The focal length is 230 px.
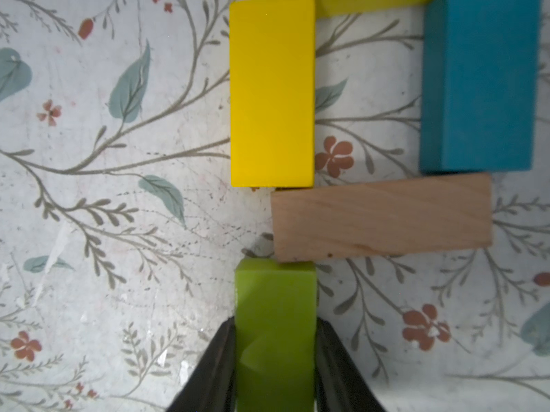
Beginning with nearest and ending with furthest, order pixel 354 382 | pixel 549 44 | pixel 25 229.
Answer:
pixel 354 382 < pixel 549 44 < pixel 25 229

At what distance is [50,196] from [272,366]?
0.118m

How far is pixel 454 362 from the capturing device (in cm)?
9.5

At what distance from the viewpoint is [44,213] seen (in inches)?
4.18

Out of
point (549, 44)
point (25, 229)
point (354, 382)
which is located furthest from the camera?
point (25, 229)

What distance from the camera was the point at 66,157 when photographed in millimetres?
104

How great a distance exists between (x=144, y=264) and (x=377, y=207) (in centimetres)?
10.0

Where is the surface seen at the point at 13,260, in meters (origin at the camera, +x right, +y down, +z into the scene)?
(-0.121, 0.023, 0.109)

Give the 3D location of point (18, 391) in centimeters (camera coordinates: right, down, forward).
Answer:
(-12.2, 8.3, 11.3)

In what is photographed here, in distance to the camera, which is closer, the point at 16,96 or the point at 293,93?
the point at 293,93

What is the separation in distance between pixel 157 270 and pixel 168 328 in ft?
0.082

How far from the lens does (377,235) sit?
0.081m

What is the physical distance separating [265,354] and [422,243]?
0.066m

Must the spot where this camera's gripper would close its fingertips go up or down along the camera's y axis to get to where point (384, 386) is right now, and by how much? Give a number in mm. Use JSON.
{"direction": "down", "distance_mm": 23}

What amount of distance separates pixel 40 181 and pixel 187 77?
8.0 centimetres

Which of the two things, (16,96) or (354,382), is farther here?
(16,96)

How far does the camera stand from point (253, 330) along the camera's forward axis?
0.083 metres

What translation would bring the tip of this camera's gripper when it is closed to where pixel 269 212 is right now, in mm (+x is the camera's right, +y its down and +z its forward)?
(-4, -47, 2)

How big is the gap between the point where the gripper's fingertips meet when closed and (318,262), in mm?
32

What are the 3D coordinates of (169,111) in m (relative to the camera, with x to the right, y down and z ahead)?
(-0.045, -0.038, 0.099)

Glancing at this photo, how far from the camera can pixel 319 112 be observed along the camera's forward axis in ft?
0.307

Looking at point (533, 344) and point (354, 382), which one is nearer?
point (354, 382)

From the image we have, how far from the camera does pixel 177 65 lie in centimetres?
9.7

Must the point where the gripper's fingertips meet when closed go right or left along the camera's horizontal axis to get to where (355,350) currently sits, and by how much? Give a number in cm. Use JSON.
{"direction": "right", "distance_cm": 3.2}

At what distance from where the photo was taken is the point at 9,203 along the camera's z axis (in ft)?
0.352

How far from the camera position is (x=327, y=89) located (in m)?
0.093

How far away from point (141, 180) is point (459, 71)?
12.7cm
